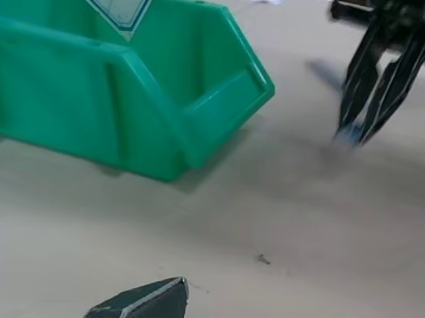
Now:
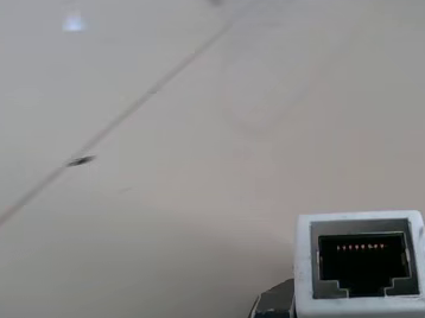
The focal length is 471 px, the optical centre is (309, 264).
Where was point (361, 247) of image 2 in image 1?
out of view
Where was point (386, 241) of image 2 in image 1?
out of view
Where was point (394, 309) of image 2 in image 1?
out of view
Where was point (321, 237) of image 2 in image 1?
out of view
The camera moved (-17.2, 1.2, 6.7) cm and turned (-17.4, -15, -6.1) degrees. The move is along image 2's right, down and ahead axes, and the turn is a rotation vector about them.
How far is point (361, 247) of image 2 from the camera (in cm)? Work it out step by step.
In image 1: out of view, so can't triangulate
Depth by eye ≈ 8.1 cm
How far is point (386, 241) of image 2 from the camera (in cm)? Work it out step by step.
In image 1: out of view, so can't triangulate
Depth by eye ≈ 8.0 cm
